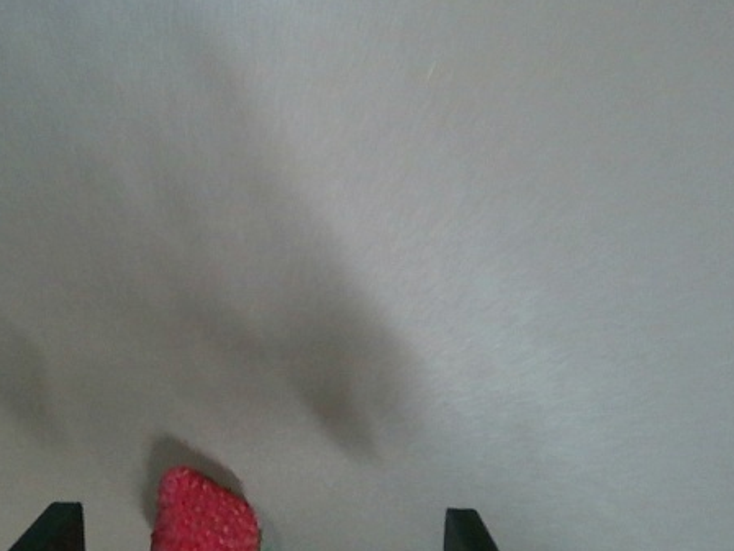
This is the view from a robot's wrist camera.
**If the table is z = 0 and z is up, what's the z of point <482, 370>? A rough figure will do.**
approx. 0 cm

